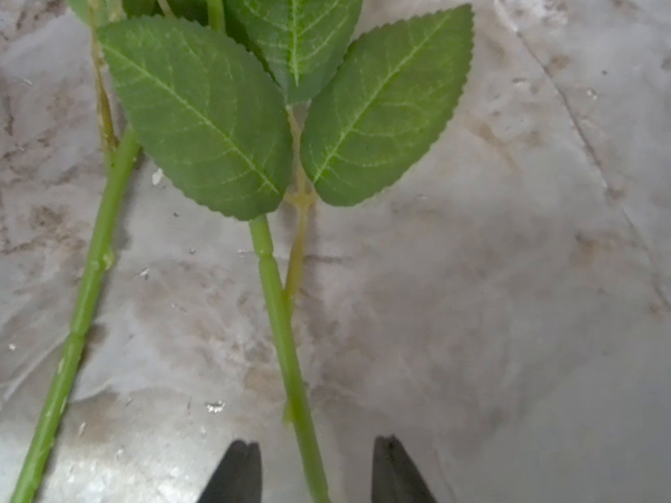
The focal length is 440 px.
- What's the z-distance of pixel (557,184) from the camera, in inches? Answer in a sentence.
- Along the camera's viewing axis, pixel (557,184) is 4.8 inches out.
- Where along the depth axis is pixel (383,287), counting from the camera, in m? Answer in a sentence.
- The distance from the camera to pixel (383,287) is 0.123 meters.
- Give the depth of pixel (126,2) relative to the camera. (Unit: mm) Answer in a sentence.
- In this image, the depth of pixel (126,2) is roughly 92 millimeters.
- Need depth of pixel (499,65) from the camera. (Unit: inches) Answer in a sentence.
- From where the picture was taken, pixel (499,65) is about 4.8 inches away.
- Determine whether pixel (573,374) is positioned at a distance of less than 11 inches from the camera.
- yes
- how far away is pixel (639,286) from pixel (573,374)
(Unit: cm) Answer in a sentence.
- Pixel (573,374) and pixel (639,286) sit about 2.8 centimeters from each other.
